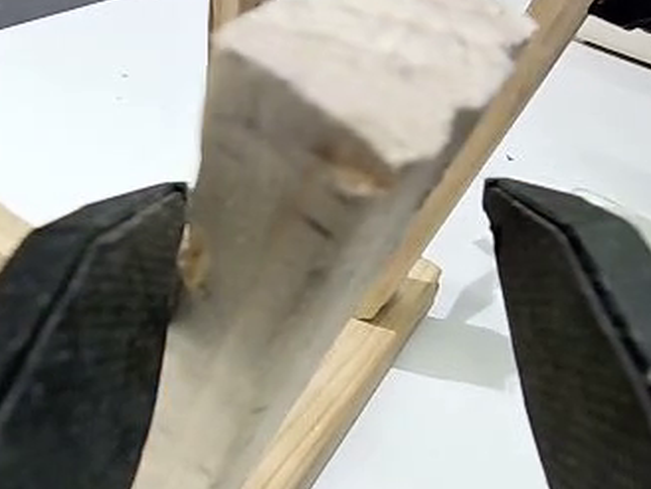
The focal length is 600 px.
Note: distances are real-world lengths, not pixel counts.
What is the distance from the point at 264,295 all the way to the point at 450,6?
0.164 feet

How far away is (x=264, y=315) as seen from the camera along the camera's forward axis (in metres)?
0.09

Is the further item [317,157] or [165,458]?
[165,458]

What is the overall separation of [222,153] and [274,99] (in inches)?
0.46

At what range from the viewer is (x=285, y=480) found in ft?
0.73

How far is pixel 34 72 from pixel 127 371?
0.41 metres

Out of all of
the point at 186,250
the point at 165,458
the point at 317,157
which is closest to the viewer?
the point at 317,157

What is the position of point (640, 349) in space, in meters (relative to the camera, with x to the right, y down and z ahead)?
(0.031, 0.010, 0.059)

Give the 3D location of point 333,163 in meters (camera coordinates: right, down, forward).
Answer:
(0.001, -0.009, 0.068)

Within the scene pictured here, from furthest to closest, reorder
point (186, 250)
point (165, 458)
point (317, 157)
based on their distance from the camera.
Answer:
1. point (165, 458)
2. point (186, 250)
3. point (317, 157)

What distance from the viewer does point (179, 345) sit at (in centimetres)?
10.5

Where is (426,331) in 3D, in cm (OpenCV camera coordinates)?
(5.3, 4.5, 31.8)

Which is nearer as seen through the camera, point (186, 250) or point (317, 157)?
point (317, 157)

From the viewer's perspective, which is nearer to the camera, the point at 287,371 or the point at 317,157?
the point at 317,157

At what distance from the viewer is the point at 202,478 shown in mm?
137

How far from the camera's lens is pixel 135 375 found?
85mm

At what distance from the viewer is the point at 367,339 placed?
27.6 centimetres

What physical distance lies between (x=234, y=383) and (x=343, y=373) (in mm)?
160

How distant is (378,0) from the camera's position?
0.08 metres

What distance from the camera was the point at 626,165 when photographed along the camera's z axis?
505 mm

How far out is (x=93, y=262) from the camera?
7.3cm

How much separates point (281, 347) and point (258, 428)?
3.1cm

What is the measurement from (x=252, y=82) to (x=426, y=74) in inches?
0.84
